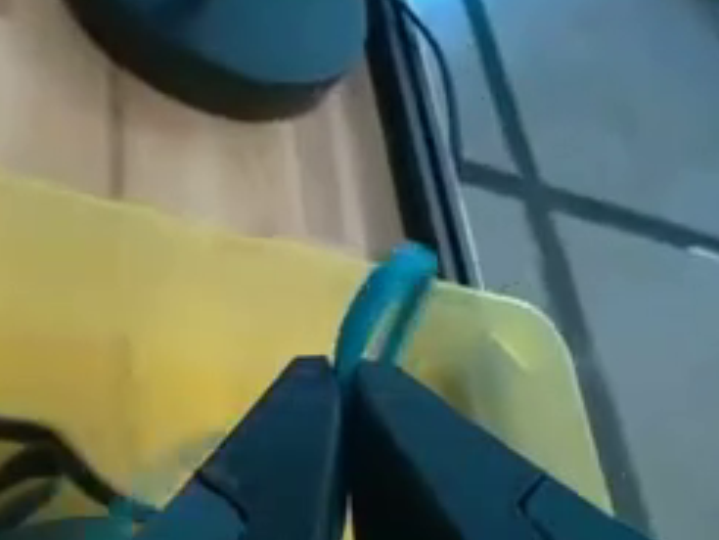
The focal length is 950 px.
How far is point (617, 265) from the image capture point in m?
2.113

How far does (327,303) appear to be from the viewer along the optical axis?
331mm

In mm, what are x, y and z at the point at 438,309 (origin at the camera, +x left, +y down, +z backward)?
(-27, 13, -339)

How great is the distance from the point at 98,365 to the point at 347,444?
0.241 meters

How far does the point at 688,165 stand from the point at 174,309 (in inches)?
95.20

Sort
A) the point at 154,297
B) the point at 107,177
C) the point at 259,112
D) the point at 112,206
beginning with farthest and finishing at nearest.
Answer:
the point at 259,112
the point at 107,177
the point at 154,297
the point at 112,206

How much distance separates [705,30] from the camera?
3.092m

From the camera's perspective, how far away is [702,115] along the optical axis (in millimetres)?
2744

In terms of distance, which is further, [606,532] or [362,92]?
[362,92]

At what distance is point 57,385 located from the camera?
30.5cm

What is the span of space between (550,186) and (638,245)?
0.247m

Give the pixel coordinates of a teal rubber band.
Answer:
(385, 292)

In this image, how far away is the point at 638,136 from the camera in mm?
2478

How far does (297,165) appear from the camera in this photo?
0.422 m

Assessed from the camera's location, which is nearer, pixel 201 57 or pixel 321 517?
pixel 321 517

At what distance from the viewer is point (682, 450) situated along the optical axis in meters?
1.895

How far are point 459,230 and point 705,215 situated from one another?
2166 millimetres

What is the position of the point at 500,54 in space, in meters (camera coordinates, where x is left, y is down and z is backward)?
(-0.331, -0.519, -2.332)
